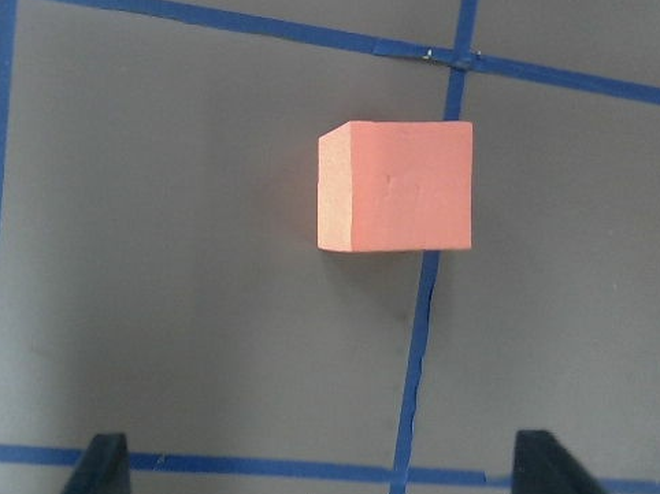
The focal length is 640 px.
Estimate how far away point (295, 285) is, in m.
0.358
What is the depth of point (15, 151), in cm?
32.8
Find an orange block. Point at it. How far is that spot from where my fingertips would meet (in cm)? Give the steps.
Where the fingertips would meet: pixel (318, 448), depth ≈ 15.9 cm
Orange block: pixel (393, 192), depth ≈ 29.9 cm
Ahead = object depth − fingertip depth = 29.9 − 15.9 = 14.0 cm
Right of the fingertips ≈ 4.5 cm
Down from the fingertips ≈ -8.6 cm
Total distance = √(ahead² + right² + down²) = √(14.0² + 4.5² + (-8.6)²) = 17.0 cm
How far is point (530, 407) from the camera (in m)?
0.388
